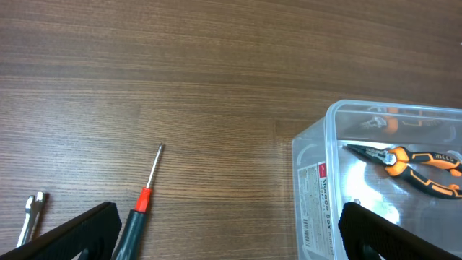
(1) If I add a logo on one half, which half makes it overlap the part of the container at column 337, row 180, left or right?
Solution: right
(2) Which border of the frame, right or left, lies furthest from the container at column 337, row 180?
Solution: left
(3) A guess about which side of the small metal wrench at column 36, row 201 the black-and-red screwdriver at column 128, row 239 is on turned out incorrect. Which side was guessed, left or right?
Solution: left
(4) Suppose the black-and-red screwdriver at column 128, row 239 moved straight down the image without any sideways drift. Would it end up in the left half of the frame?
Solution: yes
